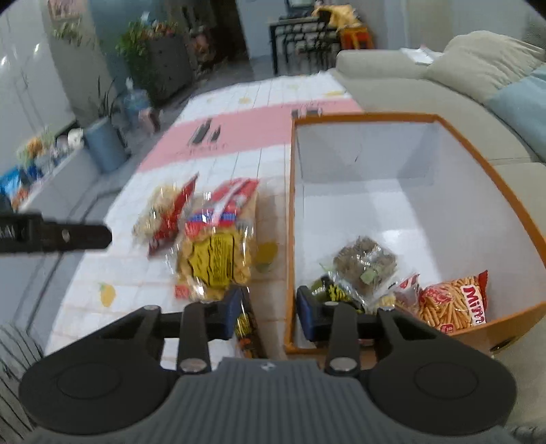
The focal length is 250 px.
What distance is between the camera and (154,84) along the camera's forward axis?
2470 mm

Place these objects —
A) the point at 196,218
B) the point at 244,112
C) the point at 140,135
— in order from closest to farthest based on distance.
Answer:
the point at 196,218, the point at 244,112, the point at 140,135

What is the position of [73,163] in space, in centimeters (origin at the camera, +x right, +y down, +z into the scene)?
(-136.4, -47.8, 135.6)

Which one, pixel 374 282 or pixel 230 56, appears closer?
pixel 374 282

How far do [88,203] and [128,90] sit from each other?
1562mm

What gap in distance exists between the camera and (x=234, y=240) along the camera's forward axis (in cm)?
26.3

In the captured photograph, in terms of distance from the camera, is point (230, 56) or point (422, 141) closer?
point (422, 141)

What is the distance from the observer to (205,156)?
0.513 metres

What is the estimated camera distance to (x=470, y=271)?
21.4 cm

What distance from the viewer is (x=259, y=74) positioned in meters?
2.980

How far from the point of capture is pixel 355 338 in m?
0.069

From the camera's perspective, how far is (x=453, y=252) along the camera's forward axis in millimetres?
241

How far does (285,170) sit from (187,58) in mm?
3943

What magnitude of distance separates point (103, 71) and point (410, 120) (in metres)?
2.777

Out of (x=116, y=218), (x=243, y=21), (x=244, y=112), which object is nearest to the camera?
(x=116, y=218)

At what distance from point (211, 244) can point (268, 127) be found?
403mm

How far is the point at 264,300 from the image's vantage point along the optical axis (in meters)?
0.258

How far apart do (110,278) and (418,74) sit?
121.8 cm

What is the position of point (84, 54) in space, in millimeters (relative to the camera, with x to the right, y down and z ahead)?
(-1728, -1658, 1480)

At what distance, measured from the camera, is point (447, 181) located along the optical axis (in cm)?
26.6

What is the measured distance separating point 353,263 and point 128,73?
3.120 metres

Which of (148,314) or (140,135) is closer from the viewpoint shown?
(148,314)

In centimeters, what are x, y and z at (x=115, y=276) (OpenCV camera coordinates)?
(-22.1, 6.5, 31.9)
